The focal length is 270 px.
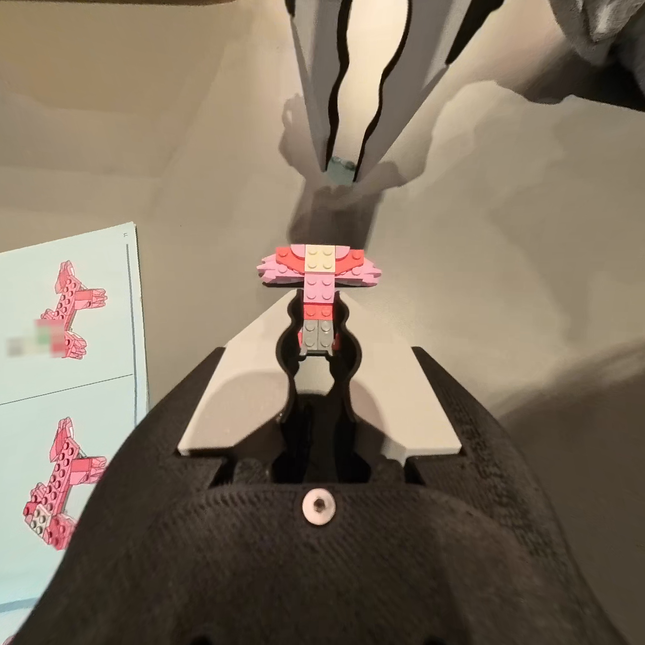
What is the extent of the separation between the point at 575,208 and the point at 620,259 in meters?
0.039

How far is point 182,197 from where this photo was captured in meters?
0.177

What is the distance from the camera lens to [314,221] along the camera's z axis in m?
0.170

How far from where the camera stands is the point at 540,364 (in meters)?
0.145

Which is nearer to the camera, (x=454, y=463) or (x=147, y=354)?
(x=454, y=463)

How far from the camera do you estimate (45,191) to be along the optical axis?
0.181 metres

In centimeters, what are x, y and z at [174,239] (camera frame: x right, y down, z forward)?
(-9.3, -5.2, 17.0)

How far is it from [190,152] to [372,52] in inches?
6.02

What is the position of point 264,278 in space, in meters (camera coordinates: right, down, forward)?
(-0.033, -0.025, 0.153)

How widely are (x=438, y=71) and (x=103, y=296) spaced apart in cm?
20.7

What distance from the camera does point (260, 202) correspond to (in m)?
0.174

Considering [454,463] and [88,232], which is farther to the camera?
[88,232]

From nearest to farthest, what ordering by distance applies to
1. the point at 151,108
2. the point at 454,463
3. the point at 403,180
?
1. the point at 454,463
2. the point at 403,180
3. the point at 151,108

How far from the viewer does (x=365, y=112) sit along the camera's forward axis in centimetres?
18.8

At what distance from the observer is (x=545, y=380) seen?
0.143 m

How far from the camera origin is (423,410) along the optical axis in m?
0.073

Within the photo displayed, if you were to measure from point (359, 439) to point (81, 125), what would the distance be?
0.279 m

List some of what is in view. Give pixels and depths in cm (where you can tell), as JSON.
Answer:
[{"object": "light blue instruction sheet", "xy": [70, 349]}, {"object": "grey table", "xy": [488, 279], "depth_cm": 15.7}, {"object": "green plate", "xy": [341, 170], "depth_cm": 15.9}]
